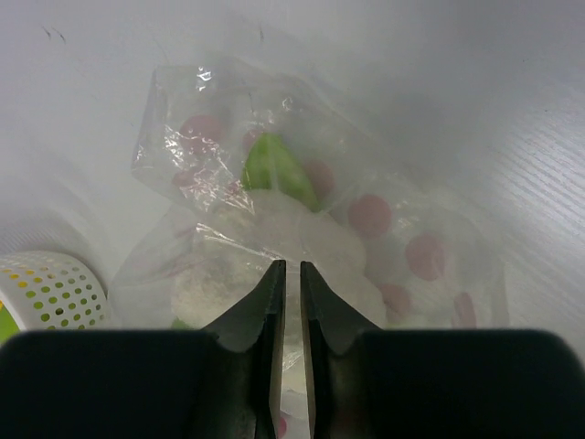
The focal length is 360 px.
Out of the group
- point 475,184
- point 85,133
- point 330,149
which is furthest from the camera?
point 85,133

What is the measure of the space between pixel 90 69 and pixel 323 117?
0.205 metres

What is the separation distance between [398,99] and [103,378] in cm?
18.4

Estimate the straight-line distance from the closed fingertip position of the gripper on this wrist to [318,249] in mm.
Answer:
50

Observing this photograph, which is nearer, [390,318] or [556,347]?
[556,347]

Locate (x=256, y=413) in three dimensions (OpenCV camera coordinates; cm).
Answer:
(-0.8, 3.7, 6.8)

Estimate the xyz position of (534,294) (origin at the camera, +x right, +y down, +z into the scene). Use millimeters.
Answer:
(121, 36, 180)

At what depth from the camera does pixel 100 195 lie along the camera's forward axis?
32.4 centimetres

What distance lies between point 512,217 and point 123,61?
275 millimetres

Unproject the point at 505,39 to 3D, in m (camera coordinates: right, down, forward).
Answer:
(0.092, -0.080, 0.155)

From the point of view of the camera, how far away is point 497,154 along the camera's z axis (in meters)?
0.169

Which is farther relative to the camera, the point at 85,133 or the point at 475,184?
the point at 85,133

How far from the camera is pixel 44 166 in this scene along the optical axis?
1.160 feet

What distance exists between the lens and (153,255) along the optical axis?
0.316 metres

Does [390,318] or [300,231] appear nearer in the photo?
[300,231]

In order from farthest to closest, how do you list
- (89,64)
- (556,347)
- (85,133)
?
1. (85,133)
2. (89,64)
3. (556,347)

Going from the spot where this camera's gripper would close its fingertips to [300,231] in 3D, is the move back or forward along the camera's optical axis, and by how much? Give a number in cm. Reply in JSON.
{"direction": "forward", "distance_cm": 5.0}

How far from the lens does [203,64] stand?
0.758 ft

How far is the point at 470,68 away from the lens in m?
0.164

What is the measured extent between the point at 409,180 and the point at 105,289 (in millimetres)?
325

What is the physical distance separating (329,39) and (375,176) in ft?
0.252

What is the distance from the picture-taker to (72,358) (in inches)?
1.28

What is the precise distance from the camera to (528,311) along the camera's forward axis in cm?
18.4

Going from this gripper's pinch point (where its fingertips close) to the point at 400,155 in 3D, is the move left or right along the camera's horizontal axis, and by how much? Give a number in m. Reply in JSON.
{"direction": "right", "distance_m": 0.058}

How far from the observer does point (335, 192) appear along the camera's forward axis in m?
0.215

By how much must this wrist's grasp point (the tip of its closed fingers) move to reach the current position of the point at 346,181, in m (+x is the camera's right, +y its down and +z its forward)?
(0.031, -0.044, 0.060)
